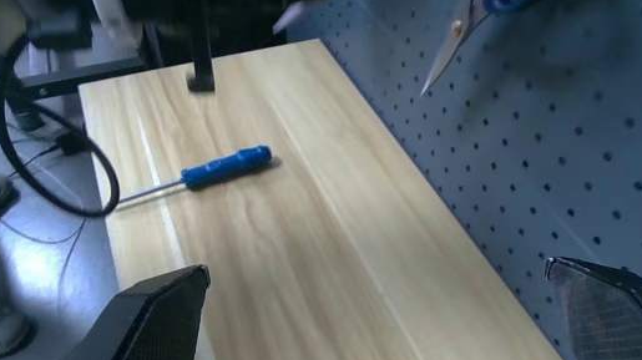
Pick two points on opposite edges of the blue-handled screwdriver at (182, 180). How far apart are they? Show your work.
True size ~ 14.4 cm
Edge pixels: (121, 199), (271, 153)
Size in the image = sqrt((271 - 121)**2 + (199 - 153)**2) = 157 px
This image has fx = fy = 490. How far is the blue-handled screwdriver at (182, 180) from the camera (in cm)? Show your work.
Depth = focal length * true size / size in the image = 490 * 14.4 / 157 = 44.9 cm
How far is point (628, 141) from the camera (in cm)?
26.1
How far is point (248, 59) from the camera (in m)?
0.612
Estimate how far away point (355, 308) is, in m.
0.388
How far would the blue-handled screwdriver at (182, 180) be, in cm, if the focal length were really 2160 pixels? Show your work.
Depth = focal length * true size / size in the image = 2160 * 14.4 / 157 = 198.1 cm
